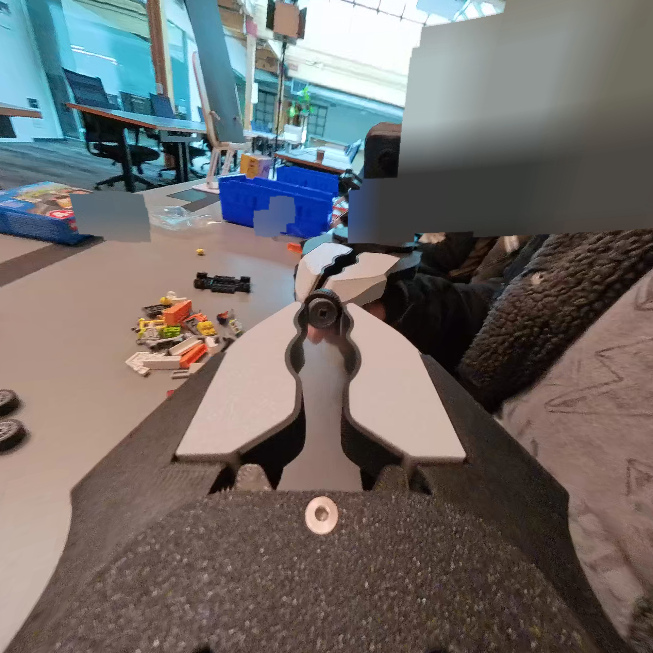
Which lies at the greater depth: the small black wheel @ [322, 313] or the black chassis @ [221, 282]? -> Probably the black chassis.
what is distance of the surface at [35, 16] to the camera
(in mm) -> 3921 mm, roughly.
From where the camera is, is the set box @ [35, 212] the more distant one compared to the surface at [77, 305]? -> yes
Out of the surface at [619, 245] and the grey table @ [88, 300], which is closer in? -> The surface at [619, 245], by the look of it.
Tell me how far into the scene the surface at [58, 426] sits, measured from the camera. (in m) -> 0.206 m or so.
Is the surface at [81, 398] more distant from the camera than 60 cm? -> no
